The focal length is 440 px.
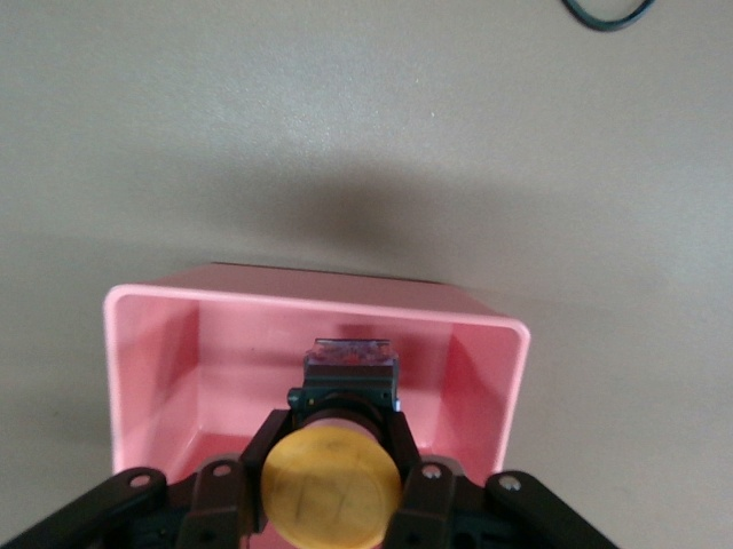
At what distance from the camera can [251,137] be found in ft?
0.663

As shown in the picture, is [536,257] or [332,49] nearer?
[332,49]

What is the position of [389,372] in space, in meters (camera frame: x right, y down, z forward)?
(0.008, 0.037, 0.169)

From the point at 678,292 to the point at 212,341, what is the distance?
0.244m

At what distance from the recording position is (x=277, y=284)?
17.5 centimetres

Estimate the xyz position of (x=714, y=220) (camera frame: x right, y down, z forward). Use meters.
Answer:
(0.176, -0.029, 0.223)

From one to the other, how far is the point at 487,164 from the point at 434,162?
25 millimetres

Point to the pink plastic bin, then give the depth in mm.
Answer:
[149,344], 167 mm

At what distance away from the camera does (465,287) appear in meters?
0.225

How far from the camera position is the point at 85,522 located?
0.096 m

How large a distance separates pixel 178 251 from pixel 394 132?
117 mm

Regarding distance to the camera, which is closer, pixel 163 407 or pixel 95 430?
pixel 163 407

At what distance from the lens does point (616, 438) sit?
25.1 centimetres

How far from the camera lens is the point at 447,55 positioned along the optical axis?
0.198 metres

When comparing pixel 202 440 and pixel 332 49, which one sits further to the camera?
pixel 202 440

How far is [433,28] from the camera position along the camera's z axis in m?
0.195

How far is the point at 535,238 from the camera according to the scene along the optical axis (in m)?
0.220

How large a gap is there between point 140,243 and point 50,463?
0.439ft
